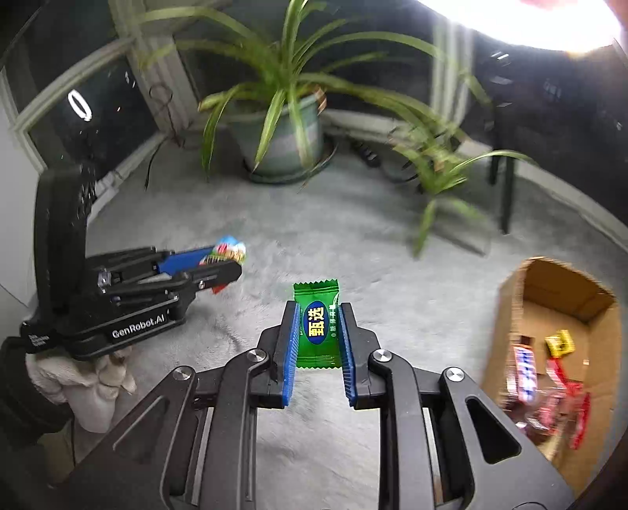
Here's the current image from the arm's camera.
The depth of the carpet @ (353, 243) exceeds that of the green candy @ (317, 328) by 14.5 centimetres.
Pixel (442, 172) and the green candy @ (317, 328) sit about 19.0 centimetres from each other.
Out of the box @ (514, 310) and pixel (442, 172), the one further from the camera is pixel (442, 172).
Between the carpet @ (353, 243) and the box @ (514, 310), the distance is 17.8 centimetres.
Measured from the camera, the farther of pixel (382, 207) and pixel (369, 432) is pixel (382, 207).
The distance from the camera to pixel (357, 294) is 22.8 centimetres.
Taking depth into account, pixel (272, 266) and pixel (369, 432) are 19.3 centimetres apart.
